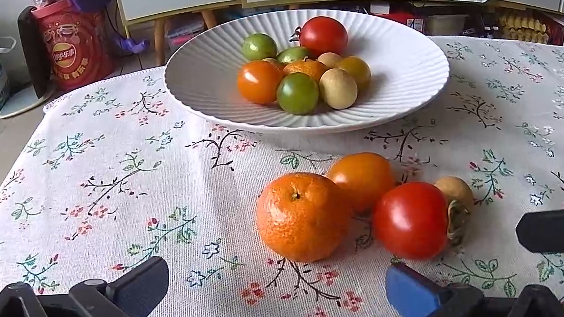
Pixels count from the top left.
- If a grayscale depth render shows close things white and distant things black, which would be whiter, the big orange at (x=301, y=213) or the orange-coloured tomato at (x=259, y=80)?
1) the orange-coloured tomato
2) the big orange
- 2
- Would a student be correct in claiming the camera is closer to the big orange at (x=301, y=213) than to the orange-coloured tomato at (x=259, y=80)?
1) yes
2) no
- 1
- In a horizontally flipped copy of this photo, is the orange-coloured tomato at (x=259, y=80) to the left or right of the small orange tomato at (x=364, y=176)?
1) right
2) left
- 1
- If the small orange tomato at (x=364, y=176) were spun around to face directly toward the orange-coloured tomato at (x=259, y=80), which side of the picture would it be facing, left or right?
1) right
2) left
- 2
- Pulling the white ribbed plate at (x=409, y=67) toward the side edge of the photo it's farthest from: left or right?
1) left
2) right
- 1
